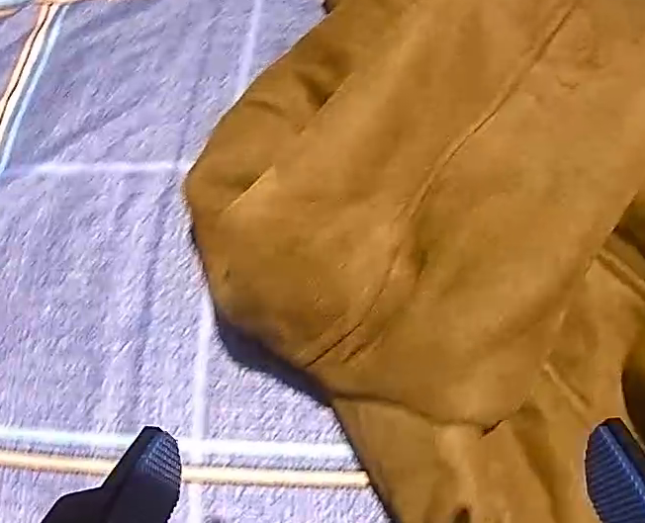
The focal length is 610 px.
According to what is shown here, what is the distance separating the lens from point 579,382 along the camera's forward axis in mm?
255

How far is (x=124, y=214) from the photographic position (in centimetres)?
33.2

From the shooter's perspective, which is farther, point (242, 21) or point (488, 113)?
point (242, 21)

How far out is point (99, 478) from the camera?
0.887 ft

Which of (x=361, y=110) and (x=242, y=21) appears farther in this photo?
(x=242, y=21)

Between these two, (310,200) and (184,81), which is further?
(184,81)

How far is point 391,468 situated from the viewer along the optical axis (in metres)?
0.246

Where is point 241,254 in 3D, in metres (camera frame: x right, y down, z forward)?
(-0.035, -0.003, 0.265)

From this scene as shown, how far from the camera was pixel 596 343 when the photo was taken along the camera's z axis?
25.8 centimetres

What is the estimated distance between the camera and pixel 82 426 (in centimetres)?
28.2

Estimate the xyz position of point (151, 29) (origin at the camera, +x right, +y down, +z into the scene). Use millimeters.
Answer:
(-121, -160, 390)

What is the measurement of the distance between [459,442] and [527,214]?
103 millimetres

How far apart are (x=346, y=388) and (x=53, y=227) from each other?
0.195 meters

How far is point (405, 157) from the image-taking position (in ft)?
0.896

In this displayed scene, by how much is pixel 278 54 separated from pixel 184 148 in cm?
8.9

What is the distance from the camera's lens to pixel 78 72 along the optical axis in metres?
0.376

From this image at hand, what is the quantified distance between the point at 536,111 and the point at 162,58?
242mm

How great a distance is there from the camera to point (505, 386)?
0.245 m

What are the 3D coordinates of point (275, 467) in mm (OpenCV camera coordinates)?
(-23, 95, 271)

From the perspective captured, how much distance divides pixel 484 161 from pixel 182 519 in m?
0.217

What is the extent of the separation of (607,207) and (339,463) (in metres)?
0.170
